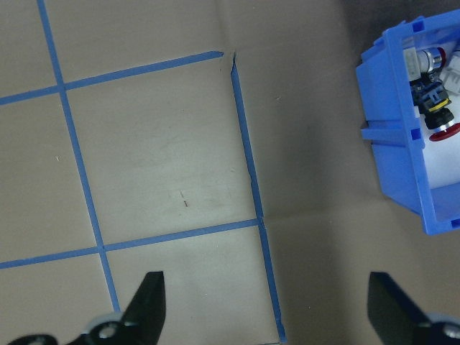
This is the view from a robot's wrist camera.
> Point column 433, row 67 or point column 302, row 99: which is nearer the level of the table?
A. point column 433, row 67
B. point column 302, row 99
B
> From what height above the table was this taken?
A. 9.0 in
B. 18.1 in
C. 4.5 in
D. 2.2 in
B
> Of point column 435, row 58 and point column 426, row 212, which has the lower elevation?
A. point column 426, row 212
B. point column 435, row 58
B
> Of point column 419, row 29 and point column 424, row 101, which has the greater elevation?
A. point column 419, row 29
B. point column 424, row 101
A
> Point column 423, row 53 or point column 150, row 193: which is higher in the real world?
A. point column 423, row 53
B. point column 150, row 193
A
